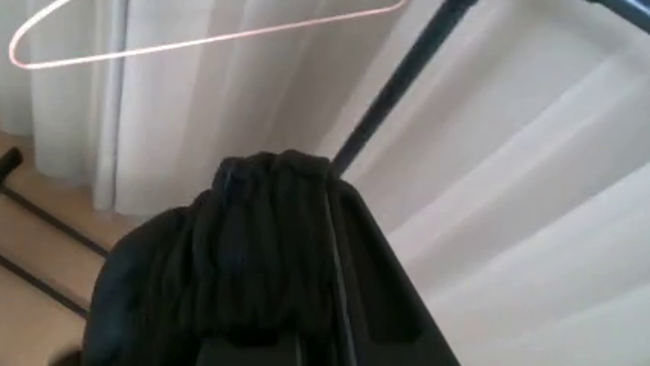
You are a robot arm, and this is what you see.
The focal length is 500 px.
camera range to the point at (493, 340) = 117.3 cm
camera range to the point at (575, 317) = 99.4 cm
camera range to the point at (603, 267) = 87.3 cm
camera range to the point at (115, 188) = 128.7 cm
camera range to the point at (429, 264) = 107.6 cm
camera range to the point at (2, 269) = 118.0 cm
